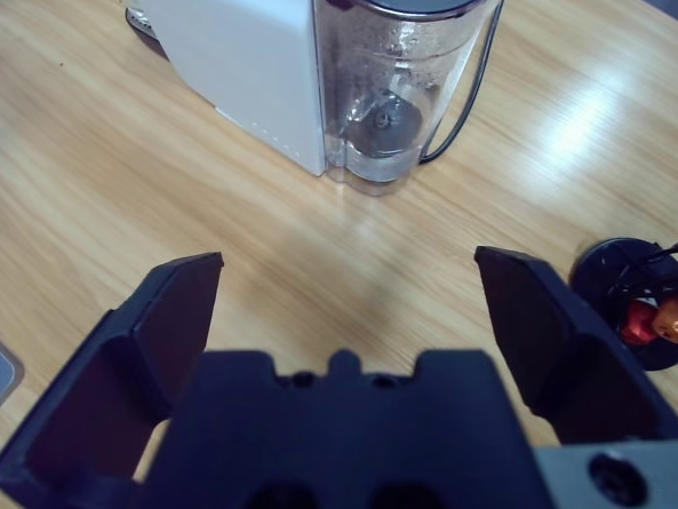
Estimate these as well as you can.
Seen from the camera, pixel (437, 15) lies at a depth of 14.9 cm.
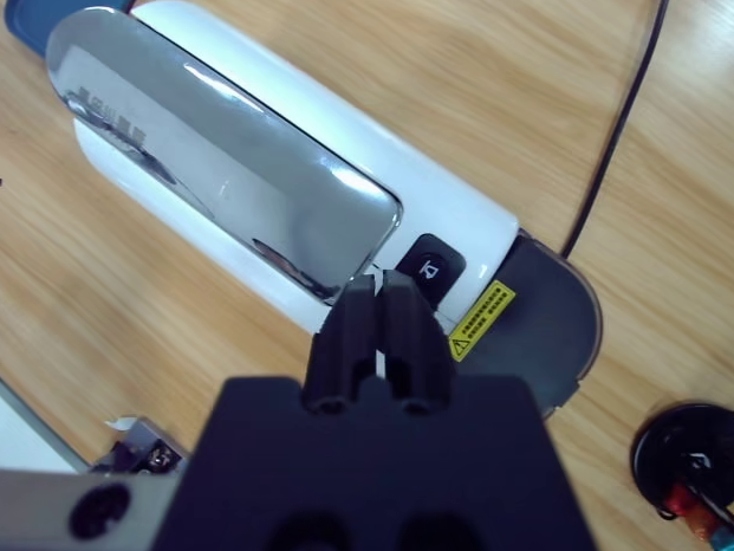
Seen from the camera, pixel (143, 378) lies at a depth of 40.8 cm.
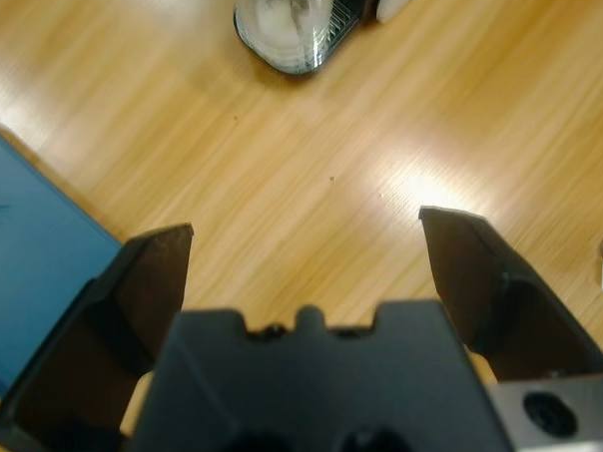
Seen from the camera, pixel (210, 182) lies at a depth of 26.0 cm.
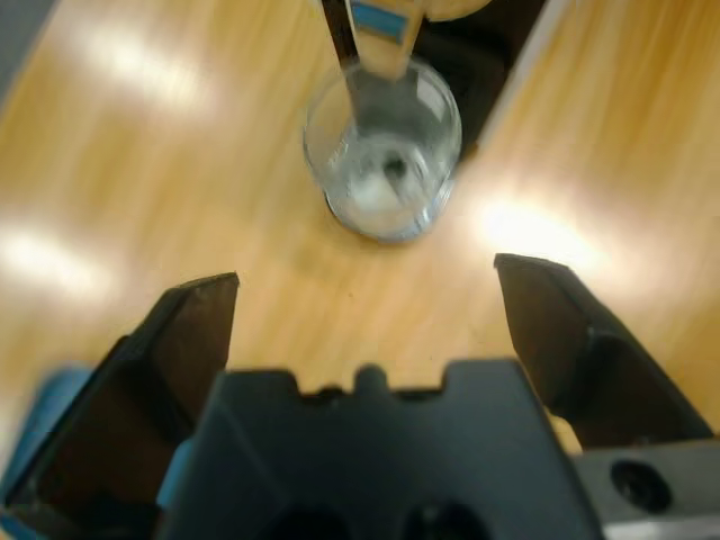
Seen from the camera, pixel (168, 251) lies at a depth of 27.0 cm.
